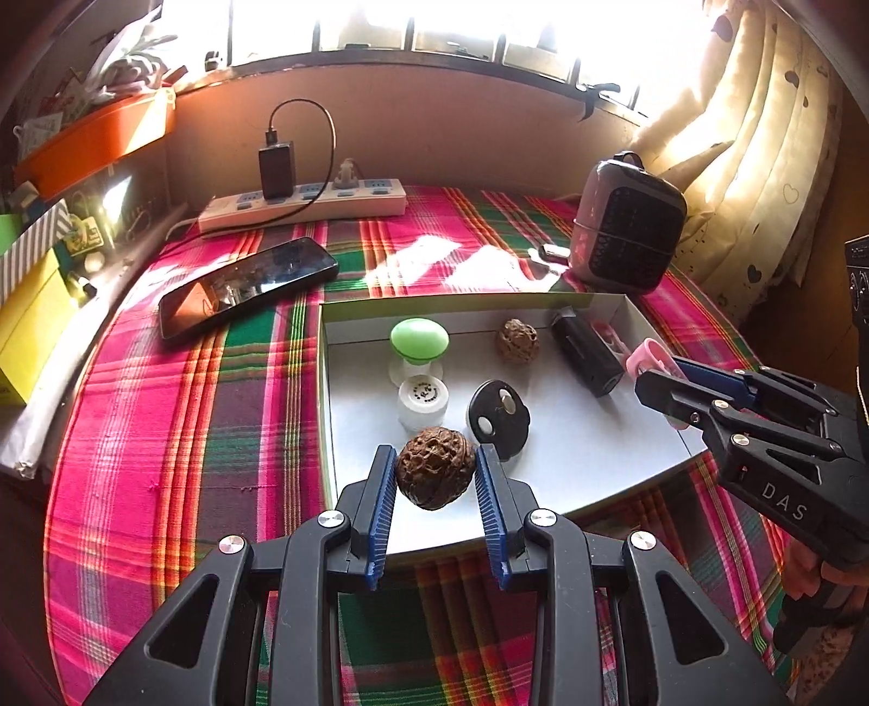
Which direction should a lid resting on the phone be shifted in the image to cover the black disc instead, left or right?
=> right
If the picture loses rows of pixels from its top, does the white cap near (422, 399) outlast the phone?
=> yes
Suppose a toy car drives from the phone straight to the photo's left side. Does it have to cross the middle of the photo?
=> no
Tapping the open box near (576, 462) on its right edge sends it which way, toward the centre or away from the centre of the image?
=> toward the centre
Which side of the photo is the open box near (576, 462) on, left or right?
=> right
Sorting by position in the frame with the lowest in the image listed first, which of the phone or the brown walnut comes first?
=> the brown walnut
